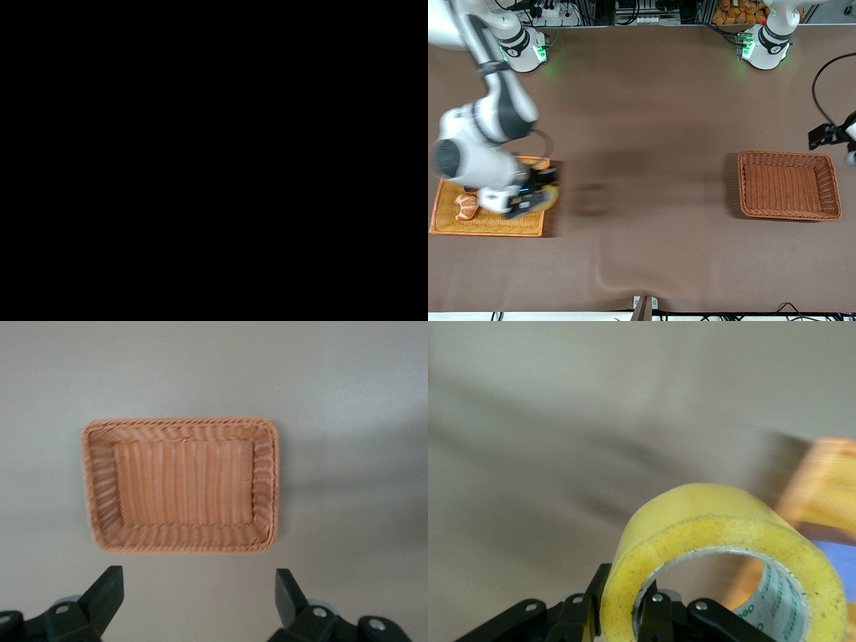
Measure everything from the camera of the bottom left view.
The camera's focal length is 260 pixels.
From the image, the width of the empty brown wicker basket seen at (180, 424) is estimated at 0.241 metres.
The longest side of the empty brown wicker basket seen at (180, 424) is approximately 0.342 metres.
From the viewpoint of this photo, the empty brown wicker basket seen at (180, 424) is 0.443 metres away.
